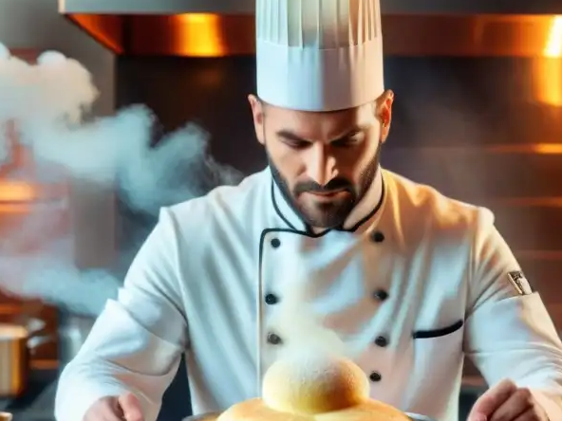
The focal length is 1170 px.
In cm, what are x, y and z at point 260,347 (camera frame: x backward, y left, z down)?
(-235, 4, 28)

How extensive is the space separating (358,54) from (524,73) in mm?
1422

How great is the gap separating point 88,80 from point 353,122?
143 cm

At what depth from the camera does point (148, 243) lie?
2477 mm

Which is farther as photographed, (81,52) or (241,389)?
(81,52)

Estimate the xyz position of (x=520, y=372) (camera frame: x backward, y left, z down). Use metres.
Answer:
(-2.15, -0.44, 0.30)

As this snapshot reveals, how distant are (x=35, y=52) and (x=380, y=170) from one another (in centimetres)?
143

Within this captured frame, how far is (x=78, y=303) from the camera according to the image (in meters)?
3.46

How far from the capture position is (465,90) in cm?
353

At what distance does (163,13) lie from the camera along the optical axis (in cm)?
268

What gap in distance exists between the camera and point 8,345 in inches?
126

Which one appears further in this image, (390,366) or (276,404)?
(390,366)

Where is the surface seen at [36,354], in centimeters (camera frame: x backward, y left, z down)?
(-361, 75, 44)

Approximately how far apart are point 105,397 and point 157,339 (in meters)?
0.62

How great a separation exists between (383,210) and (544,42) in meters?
1.20

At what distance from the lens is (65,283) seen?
3.49 meters

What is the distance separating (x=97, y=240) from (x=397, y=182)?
1217mm

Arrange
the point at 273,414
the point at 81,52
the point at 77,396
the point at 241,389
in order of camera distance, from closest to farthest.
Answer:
1. the point at 273,414
2. the point at 77,396
3. the point at 241,389
4. the point at 81,52

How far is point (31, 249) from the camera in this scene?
140 inches

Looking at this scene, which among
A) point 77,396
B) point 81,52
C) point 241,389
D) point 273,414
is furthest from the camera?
point 81,52

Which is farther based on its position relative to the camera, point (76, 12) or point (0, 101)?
point (0, 101)

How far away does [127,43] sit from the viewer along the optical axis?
3.38 metres

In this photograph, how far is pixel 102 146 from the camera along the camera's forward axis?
11.3 ft
